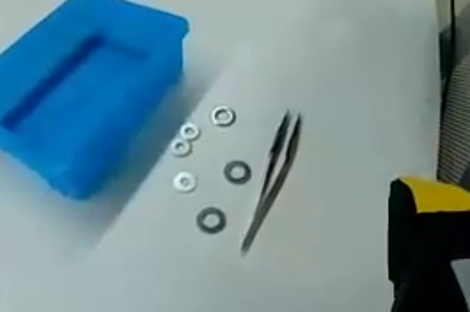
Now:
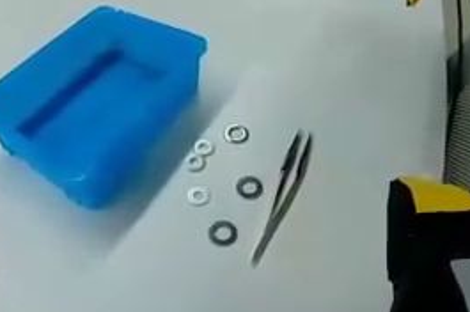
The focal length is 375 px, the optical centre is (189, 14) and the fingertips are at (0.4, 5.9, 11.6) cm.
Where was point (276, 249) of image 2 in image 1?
[266, 235]
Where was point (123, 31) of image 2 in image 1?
[104, 14]
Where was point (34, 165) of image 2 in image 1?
[18, 157]
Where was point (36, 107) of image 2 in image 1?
[19, 97]
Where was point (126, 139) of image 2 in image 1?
[110, 126]
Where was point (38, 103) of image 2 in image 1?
[21, 94]
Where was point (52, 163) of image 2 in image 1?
[36, 154]
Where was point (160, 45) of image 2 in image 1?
[142, 27]
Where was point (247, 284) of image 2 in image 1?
[238, 272]
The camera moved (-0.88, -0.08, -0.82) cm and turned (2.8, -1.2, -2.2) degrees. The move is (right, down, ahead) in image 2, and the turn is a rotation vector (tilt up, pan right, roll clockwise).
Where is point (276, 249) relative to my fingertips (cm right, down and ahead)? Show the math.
In image 1: (266, 235)
Lens distortion: too large to triangulate
Depth by eye ≈ 20.6 cm
Right of the camera ≈ 5.7 cm
Down from the camera ≈ 15.5 cm
From the fingertips = (right, down, depth) − fingertips = (5.7, 15.5, 20.6) − (0.4, 5.9, 11.6) = (5.3, 9.6, 9.0) cm
Is that point where the fingertips would close? no
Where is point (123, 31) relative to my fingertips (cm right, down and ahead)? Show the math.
In image 1: (104, 14)
Lens distortion: too large to triangulate
Depth by eye ≈ 36.1 cm
Right of the camera = (x − centre x) × depth ÷ focal length = (123 − 189) × 36.1 ÷ 375 = -6.4 cm
Down from the camera = (y − centre y) × depth ÷ focal length = (31 − 14) × 36.1 ÷ 375 = 1.6 cm
From the fingertips = (right, down, depth) − fingertips = (-6.4, 1.6, 36.1) − (0.4, 5.9, 11.6) = (-6.8, -4.3, 24.5) cm
Is that point where the fingertips would close? no
